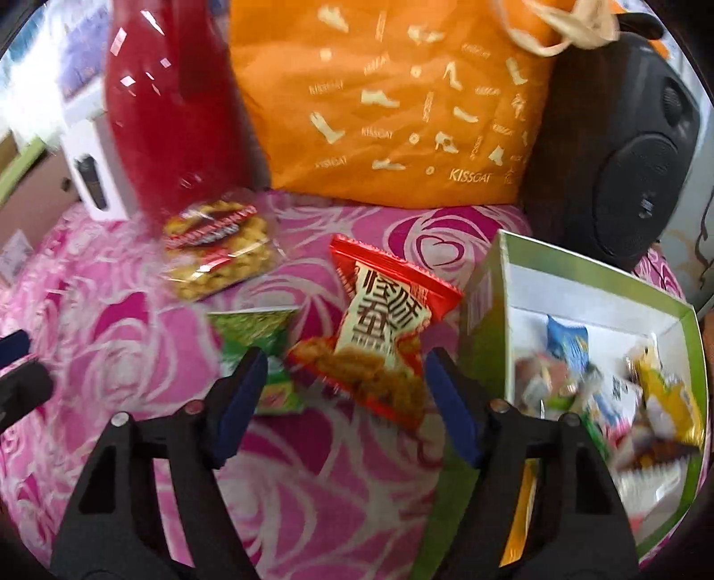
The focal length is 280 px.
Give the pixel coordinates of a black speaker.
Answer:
(625,147)

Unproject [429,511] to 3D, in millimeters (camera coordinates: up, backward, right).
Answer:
(-124, -107, 46)

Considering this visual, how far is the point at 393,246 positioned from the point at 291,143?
0.347 ft

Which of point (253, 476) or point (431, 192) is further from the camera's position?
point (431, 192)

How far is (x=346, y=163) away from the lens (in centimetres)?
18.5

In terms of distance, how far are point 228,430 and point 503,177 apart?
270mm

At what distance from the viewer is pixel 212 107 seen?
0.562 ft

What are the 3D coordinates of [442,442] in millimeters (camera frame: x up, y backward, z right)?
(-89, -130, 54)

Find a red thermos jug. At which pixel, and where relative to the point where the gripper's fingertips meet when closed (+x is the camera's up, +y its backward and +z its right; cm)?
[165, 103], offset (17.7, -1.4, -14.1)

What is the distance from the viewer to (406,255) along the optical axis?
199 millimetres

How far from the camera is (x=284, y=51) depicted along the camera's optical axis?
121mm

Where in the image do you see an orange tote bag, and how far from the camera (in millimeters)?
(397, 98), 153 millimeters

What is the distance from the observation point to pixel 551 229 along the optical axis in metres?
0.18

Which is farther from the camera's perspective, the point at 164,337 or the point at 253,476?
the point at 164,337

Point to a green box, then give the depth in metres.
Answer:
[504,268], 0.112 metres

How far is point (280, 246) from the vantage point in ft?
0.65

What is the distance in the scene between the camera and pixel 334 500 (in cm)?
11.0

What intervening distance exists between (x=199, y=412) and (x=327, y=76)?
0.19 meters

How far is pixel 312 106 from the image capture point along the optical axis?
5.96 inches

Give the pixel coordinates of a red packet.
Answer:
[384, 339]

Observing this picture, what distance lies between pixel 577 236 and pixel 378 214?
0.16 metres

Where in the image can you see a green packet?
(256, 326)

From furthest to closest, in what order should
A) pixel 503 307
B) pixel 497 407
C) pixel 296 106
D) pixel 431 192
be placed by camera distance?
pixel 431 192, pixel 296 106, pixel 503 307, pixel 497 407
